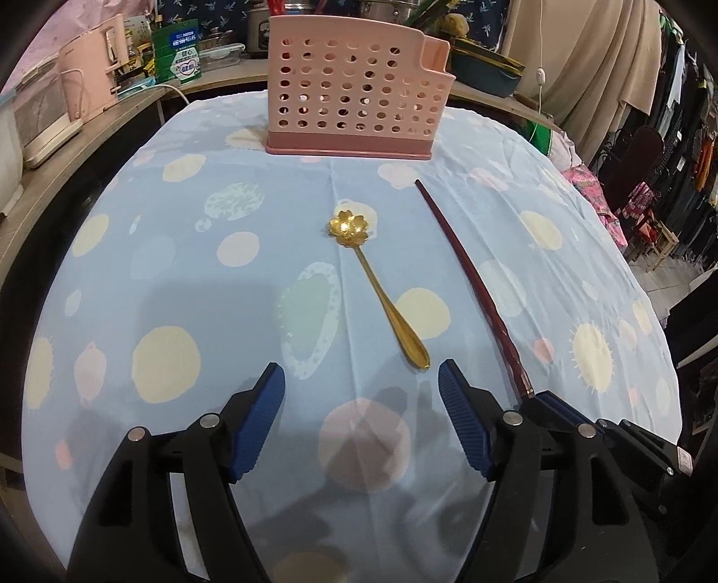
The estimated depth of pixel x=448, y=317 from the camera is 16.4 cm.
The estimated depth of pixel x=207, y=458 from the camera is 5.6 cm.
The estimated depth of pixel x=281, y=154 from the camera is 24.5 cm.
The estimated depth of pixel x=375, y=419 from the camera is 12.5 cm.
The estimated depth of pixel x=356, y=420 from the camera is 12.4 cm.
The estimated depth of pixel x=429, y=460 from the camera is 11.5 cm.
